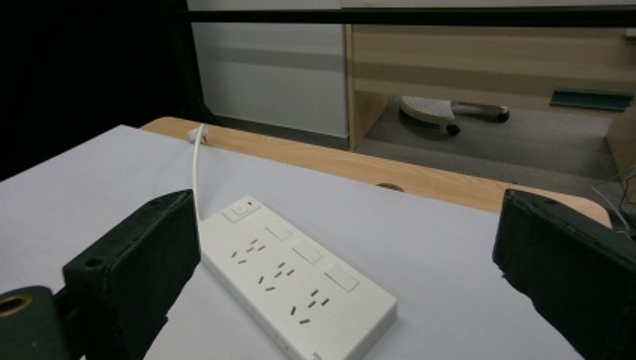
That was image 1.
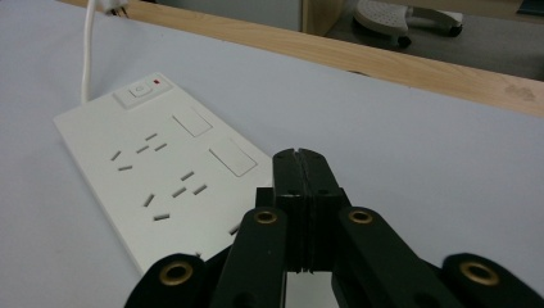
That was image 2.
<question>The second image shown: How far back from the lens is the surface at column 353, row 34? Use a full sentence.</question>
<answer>The distance from the camera to the surface at column 353, row 34 is 161.5 centimeters.</answer>
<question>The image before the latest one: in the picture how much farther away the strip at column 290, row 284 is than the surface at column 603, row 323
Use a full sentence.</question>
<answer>The difference in camera distance, the strip at column 290, row 284 minus the surface at column 603, row 323, is 21.8 centimeters.</answer>
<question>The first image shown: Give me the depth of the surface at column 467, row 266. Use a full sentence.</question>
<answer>Looking through the camera, the surface at column 467, row 266 is about 31.2 centimeters away.</answer>
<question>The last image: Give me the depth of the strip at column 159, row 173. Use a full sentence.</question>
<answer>In camera coordinates, the strip at column 159, row 173 has a depth of 15.6 centimeters.</answer>
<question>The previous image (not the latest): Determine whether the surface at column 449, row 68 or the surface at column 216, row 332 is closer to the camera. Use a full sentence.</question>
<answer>In the comparison between the surface at column 449, row 68 and the surface at column 216, row 332, the closer to the camera is the surface at column 216, row 332.</answer>
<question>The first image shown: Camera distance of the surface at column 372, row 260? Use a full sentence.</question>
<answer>The camera is separated from the surface at column 372, row 260 by 32.7 centimeters.</answer>
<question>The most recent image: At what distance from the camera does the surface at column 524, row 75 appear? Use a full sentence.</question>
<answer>The surface at column 524, row 75 is at a depth of 130.6 centimeters.</answer>
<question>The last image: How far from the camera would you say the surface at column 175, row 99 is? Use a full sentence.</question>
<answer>From where the picture was taken, the surface at column 175, row 99 is about 20.2 centimeters away.</answer>
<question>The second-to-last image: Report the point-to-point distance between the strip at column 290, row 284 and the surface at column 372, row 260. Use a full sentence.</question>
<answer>The distance of the strip at column 290, row 284 from the surface at column 372, row 260 is about 9.2 centimeters.</answer>
